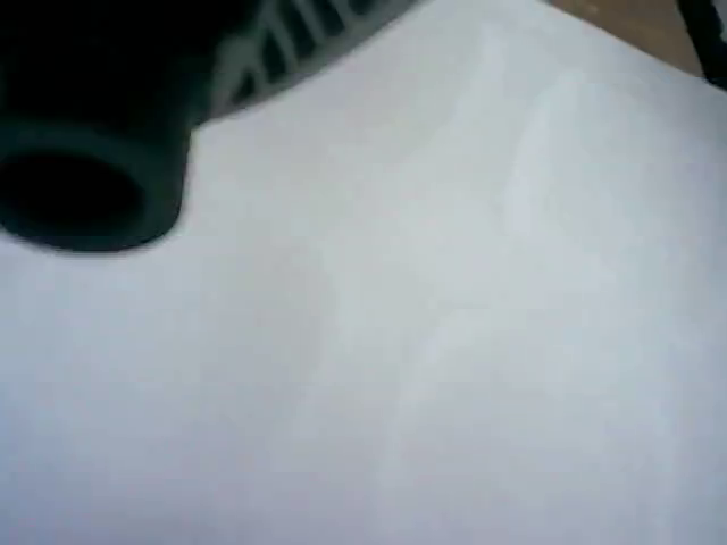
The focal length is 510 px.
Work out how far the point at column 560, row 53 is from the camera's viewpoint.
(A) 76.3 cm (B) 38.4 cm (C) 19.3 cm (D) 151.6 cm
(C) 19.3 cm
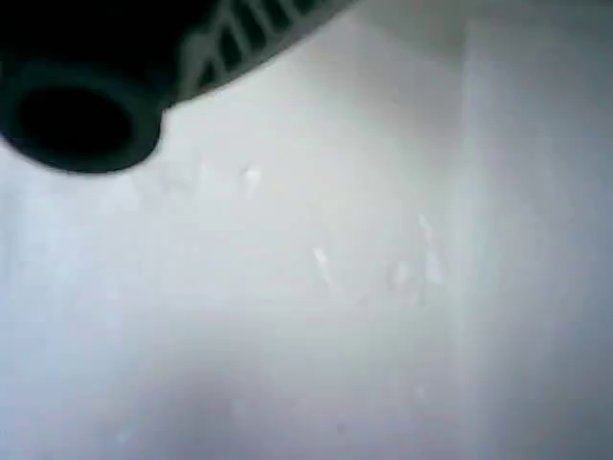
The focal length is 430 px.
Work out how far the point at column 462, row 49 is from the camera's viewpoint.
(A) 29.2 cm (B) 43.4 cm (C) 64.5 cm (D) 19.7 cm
(D) 19.7 cm
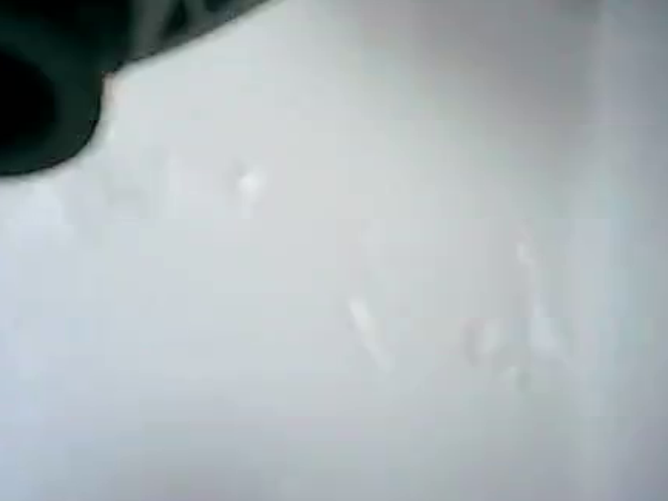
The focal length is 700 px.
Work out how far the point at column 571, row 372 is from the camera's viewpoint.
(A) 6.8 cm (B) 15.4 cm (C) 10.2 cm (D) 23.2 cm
(D) 23.2 cm
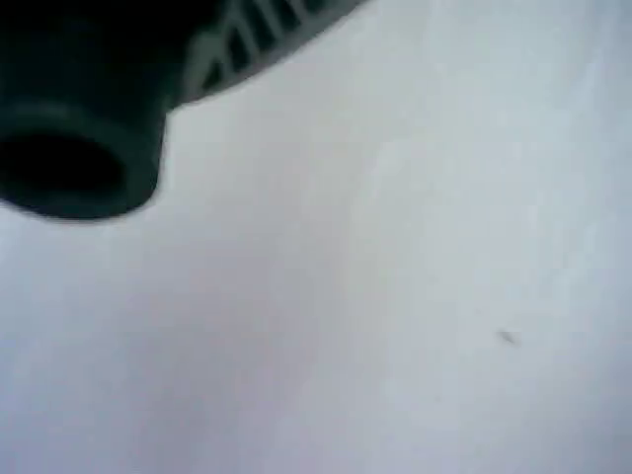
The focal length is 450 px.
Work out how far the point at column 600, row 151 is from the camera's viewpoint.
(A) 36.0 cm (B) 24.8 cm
(B) 24.8 cm
